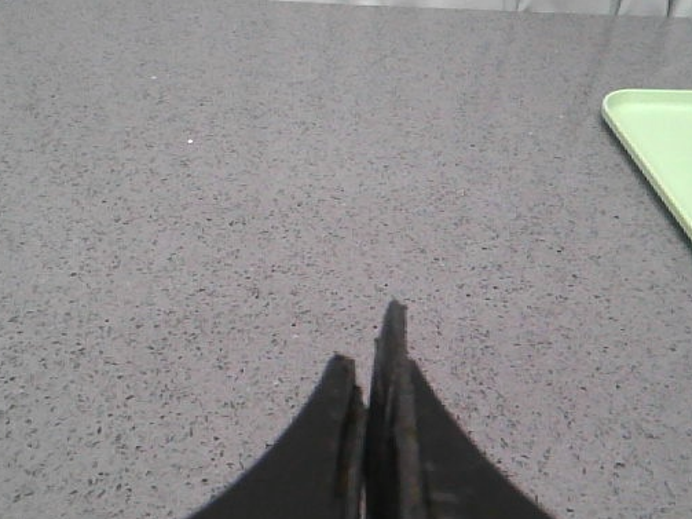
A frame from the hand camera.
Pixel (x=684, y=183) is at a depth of 449 mm.
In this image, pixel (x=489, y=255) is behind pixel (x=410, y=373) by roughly 278 mm.
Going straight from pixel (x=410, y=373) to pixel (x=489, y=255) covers 288 mm.
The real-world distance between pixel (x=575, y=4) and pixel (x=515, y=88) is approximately 213 mm.
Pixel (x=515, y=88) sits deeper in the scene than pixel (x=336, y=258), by 176 mm.
